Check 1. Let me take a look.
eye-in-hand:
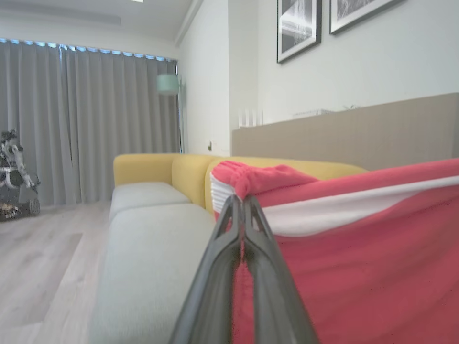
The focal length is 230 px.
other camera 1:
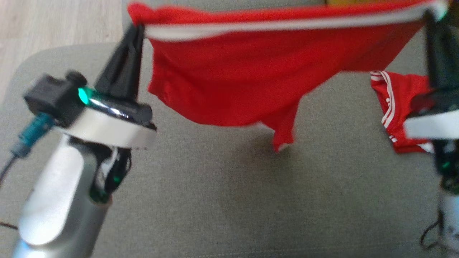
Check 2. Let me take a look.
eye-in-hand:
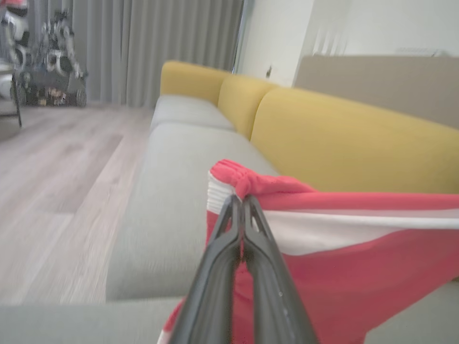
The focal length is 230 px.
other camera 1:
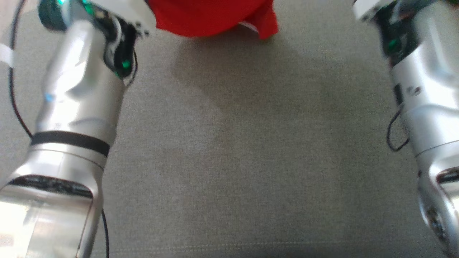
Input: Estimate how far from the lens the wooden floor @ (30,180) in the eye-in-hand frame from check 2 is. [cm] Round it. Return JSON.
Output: {"answer_cm": 120}
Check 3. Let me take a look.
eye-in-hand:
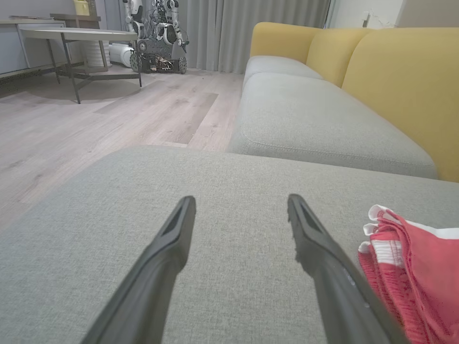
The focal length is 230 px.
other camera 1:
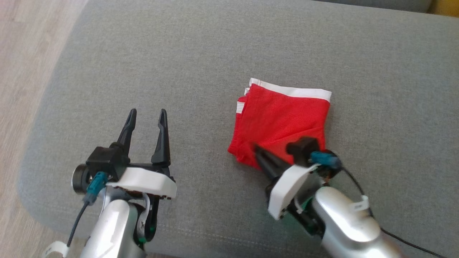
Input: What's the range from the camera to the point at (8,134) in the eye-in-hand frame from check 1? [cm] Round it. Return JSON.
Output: {"answer_cm": 267}
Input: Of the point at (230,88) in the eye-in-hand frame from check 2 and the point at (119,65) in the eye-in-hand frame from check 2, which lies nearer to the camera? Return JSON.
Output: {"answer": "point at (230,88) in the eye-in-hand frame from check 2"}
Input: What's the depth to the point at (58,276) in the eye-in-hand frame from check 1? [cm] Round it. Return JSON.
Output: {"answer_cm": 135}
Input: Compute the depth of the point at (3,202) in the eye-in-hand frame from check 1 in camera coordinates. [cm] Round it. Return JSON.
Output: {"answer_cm": 248}
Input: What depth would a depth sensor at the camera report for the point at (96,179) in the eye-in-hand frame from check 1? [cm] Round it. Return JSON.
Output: {"answer_cm": 334}
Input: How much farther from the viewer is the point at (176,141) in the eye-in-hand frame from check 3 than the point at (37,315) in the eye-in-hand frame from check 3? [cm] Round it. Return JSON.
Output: {"answer_cm": 115}
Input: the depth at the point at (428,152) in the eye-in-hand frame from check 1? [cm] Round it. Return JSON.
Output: {"answer_cm": 66}
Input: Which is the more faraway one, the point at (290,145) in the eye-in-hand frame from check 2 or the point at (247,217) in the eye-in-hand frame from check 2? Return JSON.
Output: {"answer": "point at (290,145) in the eye-in-hand frame from check 2"}
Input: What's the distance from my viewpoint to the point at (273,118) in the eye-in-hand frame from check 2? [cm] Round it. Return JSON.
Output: {"answer_cm": 121}
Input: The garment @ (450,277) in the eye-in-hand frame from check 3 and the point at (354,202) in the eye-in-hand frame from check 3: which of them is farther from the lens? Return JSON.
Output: {"answer": "point at (354,202) in the eye-in-hand frame from check 3"}
